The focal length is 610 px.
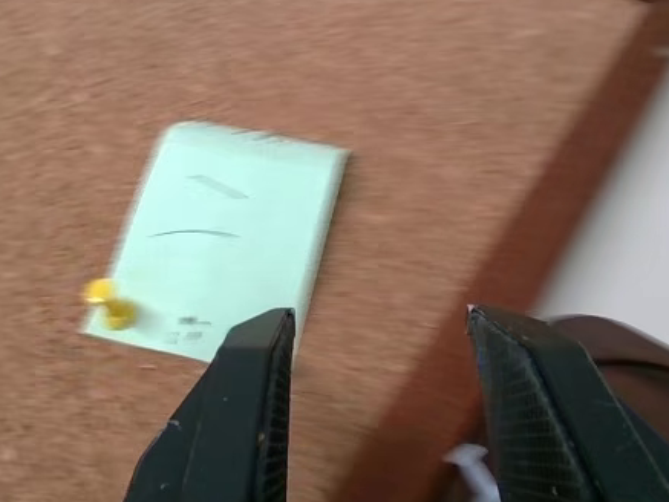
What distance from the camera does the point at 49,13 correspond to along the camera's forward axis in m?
0.20

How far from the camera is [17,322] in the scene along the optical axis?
0.14 meters

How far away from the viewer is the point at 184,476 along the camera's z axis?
60 millimetres

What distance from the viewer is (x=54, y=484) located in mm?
122

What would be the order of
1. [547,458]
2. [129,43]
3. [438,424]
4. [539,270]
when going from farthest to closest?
[129,43] > [539,270] > [438,424] > [547,458]

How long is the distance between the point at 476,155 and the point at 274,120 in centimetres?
6.0

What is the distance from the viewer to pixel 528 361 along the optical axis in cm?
7.6

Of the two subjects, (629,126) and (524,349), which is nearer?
(524,349)

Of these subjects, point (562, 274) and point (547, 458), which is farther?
point (562, 274)

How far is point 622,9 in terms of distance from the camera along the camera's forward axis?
21.6cm

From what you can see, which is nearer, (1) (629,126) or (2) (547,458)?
(2) (547,458)

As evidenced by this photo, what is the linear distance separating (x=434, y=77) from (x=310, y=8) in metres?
0.05

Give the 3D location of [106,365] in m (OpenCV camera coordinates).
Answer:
(-0.053, 0.026, 0.137)

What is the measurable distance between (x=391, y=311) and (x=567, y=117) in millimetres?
88

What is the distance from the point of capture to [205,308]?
0.14 metres

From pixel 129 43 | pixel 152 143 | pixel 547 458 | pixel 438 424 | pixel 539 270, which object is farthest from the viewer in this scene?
pixel 129 43

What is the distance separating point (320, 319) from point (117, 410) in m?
0.05

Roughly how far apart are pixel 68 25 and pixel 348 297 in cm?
13.7

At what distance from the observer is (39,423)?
12.9cm

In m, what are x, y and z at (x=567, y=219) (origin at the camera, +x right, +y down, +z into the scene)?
(0.062, -0.008, 0.162)

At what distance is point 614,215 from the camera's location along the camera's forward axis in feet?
0.58

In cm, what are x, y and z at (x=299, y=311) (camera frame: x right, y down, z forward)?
(-0.8, 1.5, 14.5)
